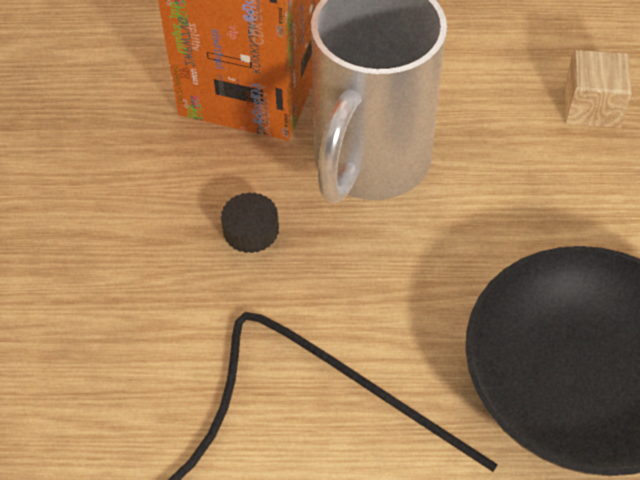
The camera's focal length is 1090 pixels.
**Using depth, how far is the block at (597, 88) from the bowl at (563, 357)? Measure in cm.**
roughly 16.4 cm

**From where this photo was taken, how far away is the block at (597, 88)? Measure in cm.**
roughly 61.5 cm

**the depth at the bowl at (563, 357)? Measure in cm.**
roughly 54.9 cm

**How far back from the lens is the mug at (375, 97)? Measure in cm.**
roughly 54.2 cm

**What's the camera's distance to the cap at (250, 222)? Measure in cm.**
roughly 58.7 cm

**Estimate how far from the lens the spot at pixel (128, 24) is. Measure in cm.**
roughly 69.4 cm

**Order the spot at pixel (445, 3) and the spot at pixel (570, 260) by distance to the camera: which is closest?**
the spot at pixel (570, 260)

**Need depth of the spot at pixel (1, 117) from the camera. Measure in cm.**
roughly 65.0 cm

